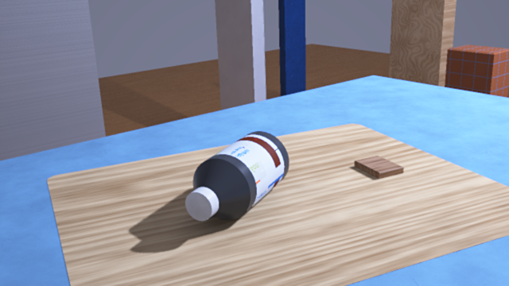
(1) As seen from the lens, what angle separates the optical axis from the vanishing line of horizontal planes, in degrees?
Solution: About 18°
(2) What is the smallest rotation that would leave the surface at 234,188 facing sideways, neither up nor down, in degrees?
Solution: About 19°
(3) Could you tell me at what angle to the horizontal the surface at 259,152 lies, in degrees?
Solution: About 37°
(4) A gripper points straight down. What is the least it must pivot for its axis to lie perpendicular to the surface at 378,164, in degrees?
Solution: About 0°
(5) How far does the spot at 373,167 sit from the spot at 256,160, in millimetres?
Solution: About 179 mm
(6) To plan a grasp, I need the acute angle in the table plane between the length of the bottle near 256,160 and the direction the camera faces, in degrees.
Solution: About 27°
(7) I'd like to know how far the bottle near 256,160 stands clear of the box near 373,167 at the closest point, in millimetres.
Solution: About 110 mm
